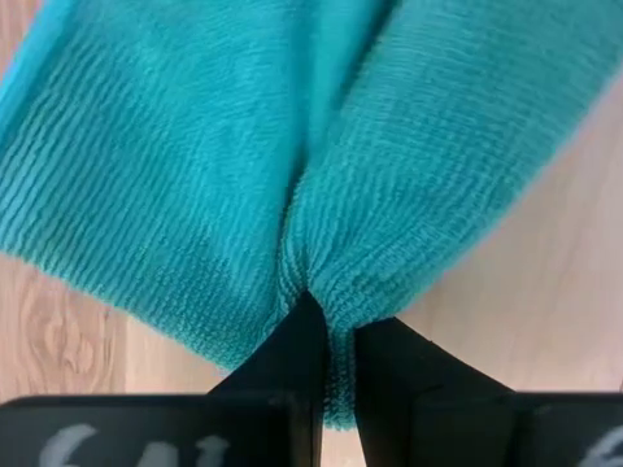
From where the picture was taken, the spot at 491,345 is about 10cm away.
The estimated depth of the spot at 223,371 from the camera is 11cm.
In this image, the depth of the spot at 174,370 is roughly 11cm.
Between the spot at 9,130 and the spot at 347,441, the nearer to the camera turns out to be the spot at 9,130.
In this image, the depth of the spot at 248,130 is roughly 9cm.
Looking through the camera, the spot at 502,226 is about 9cm away.
